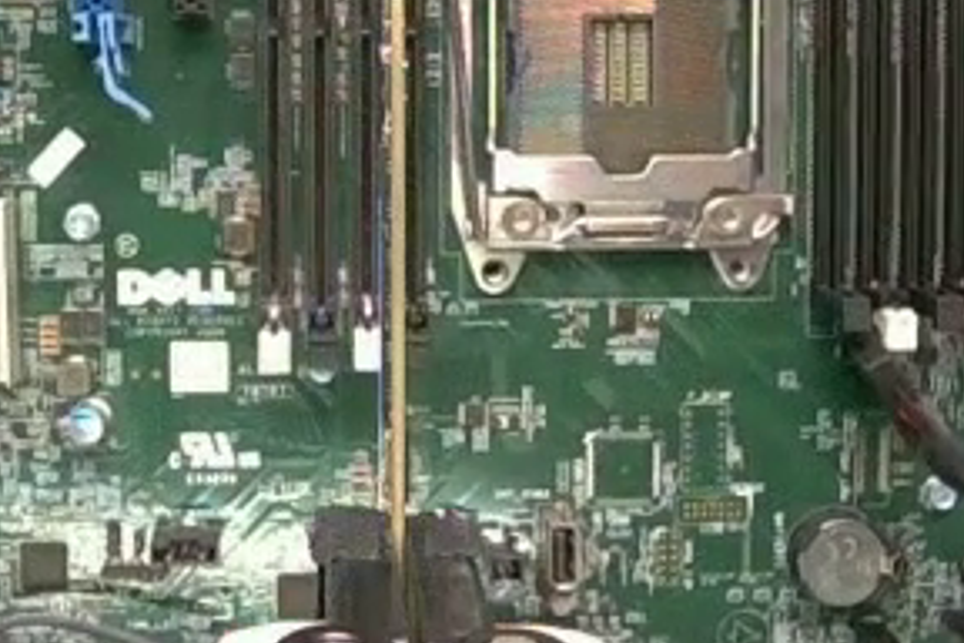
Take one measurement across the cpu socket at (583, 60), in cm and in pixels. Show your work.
True size ≈ 7.5 cm
Edge pixels: (452, 62), (783, 58)
Apparent size = √((783 − 452)² + (62 − 58)²) = 331 px
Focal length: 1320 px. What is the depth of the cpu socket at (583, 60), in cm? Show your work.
Depth = focal length × true size / apparent size = 1320 × 7.5 / 331 = 29.9 cm
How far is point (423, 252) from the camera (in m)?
0.300
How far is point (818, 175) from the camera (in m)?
0.298
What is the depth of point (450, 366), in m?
0.302
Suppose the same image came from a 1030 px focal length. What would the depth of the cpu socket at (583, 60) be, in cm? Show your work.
Depth = focal length × true size / apparent size = 1030 × 7.5 / 331 = 23.3 cm
